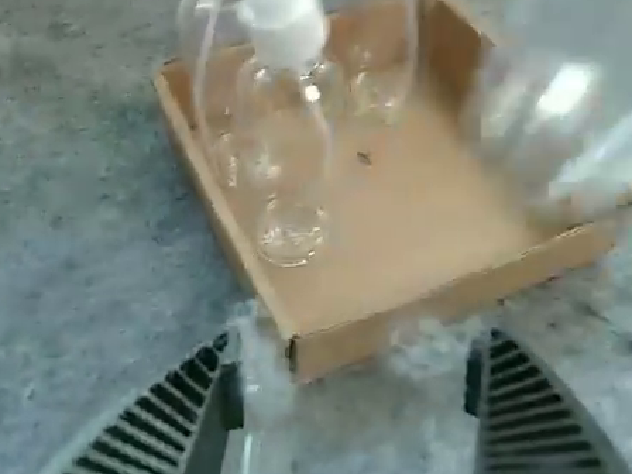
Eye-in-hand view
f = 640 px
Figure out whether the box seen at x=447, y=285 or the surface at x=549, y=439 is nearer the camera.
surface at x=549, y=439
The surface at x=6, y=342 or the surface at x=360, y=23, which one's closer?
surface at x=6, y=342
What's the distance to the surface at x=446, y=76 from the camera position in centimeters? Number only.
34
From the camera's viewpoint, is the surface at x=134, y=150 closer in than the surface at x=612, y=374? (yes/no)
No
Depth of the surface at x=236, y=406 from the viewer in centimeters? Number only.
12
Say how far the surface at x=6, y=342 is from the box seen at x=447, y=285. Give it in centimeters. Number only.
18
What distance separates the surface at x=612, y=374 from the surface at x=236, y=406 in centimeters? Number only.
19
